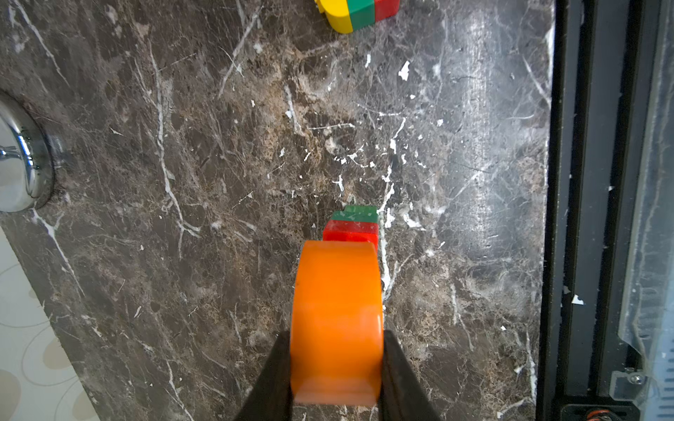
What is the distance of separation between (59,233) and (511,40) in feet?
1.870

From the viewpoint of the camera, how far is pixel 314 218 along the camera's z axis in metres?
0.257

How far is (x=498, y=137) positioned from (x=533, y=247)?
0.350 ft

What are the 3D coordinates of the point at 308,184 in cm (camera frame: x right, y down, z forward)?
(-2.7, -2.7, 24.8)

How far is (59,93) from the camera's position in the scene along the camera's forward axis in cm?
27.3

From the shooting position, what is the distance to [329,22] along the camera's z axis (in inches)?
7.98

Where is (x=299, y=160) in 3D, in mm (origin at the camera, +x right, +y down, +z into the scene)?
(-36, -49, 244)

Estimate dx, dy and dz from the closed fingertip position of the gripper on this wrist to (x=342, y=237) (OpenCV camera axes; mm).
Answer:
(5, -37, 39)

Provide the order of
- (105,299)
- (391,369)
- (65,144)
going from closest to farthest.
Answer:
1. (391,369)
2. (65,144)
3. (105,299)

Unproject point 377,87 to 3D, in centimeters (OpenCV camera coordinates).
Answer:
(3.9, -10.5, 21.4)

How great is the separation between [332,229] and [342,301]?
60mm

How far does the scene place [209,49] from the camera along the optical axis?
231 millimetres

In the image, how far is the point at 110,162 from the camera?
0.937 feet

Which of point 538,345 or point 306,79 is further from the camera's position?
point 538,345

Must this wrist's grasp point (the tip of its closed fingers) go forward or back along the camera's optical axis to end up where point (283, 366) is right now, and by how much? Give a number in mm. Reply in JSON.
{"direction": "back", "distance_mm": 21}

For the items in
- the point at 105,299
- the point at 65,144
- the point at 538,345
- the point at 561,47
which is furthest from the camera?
the point at 105,299

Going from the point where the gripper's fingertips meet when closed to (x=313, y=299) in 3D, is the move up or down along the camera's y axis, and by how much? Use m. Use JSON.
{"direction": "up", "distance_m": 0.022}

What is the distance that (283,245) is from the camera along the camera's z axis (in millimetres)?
272

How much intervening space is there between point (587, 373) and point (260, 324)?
14.49 inches

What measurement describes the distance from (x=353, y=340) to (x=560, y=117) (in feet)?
0.803

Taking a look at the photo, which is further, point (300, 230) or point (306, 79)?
point (300, 230)

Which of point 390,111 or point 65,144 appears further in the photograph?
point 65,144

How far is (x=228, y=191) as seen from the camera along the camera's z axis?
0.875 ft

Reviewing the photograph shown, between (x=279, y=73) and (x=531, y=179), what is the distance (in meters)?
0.250

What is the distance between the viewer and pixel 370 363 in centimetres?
7.6

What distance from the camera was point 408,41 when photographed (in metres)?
0.201

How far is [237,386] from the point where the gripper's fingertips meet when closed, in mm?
345
